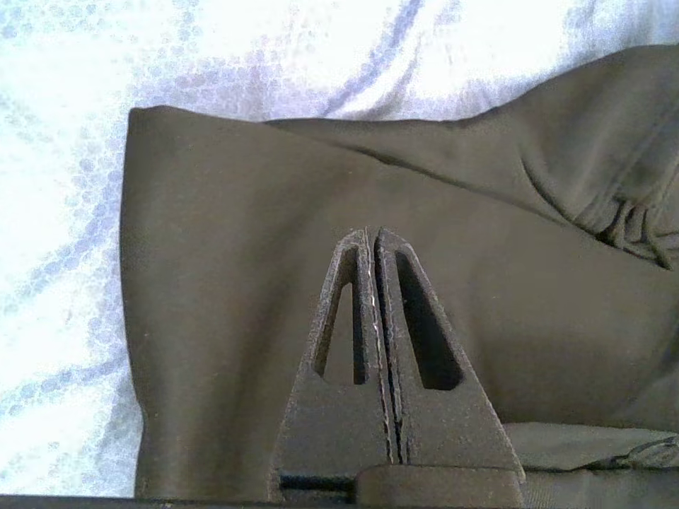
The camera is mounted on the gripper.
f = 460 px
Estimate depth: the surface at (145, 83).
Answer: 21.1 cm
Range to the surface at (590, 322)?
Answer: 29.5 cm
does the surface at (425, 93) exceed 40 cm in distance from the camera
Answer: no
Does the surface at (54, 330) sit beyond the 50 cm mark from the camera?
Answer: no
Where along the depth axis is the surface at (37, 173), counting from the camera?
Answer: 19.4 cm
